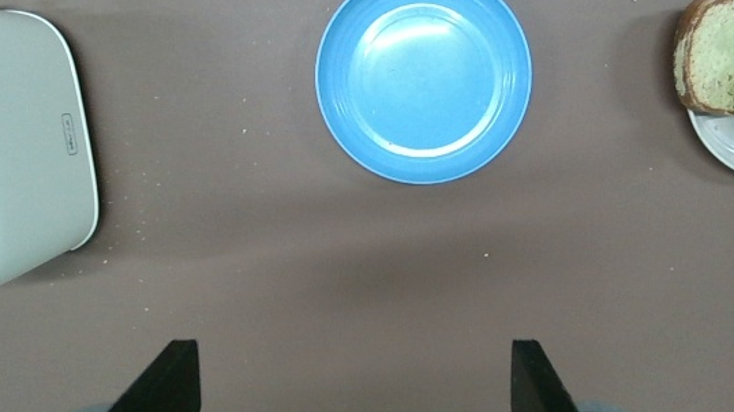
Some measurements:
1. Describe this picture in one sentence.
A brownish-grey surface scattered with crumbs holds a blue plate, a pale rounded appliance at the left and a piece of bread or cake on a white plate at the right, with two dark gripper fingers at the bottom.
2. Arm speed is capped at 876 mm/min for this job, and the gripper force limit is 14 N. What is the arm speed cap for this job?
876 mm/min
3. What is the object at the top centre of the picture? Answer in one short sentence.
It is an empty round blue plate.
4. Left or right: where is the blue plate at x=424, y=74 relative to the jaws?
Confirmed: right.
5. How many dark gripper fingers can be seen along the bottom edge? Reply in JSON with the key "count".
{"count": 2}
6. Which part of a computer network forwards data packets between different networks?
A router
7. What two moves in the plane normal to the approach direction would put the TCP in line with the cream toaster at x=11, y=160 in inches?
11.0 inches to the left and 1.3 inches up, roughly.
